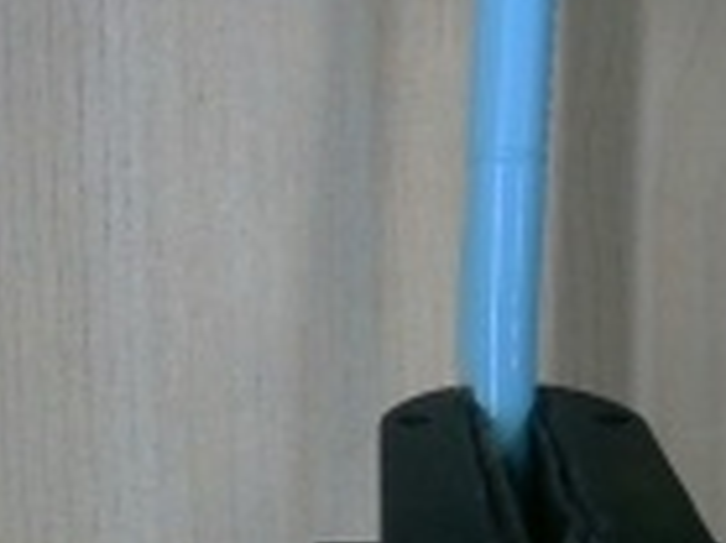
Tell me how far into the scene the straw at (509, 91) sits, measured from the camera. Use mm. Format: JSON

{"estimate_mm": 94}

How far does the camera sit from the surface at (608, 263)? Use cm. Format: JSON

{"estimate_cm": 14.2}

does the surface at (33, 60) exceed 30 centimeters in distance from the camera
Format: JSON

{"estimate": false}

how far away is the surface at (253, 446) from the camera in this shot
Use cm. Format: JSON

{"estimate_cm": 14.6}

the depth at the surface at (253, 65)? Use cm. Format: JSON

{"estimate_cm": 14.9}

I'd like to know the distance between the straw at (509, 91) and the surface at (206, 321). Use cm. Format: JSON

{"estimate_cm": 6.6}

